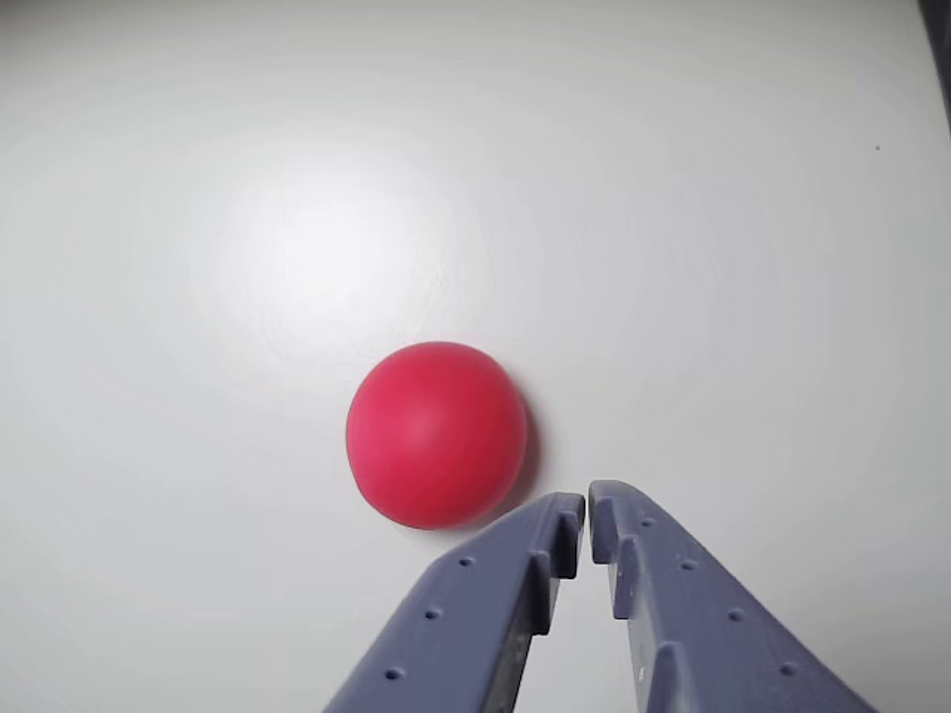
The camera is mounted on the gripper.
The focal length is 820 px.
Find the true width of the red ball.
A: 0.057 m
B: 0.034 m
A

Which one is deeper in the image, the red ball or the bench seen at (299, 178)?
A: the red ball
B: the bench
B

